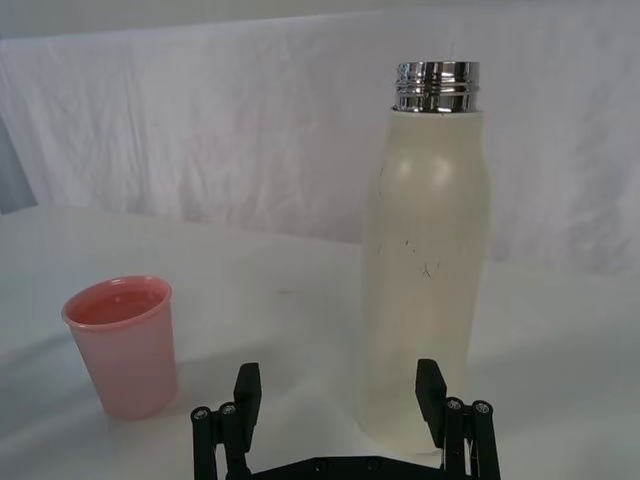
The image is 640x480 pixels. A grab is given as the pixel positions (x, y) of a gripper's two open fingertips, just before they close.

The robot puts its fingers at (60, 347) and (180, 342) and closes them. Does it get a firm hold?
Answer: Yes

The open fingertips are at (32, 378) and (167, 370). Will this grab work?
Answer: No

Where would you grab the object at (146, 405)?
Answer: [[53, 356], [191, 316]]

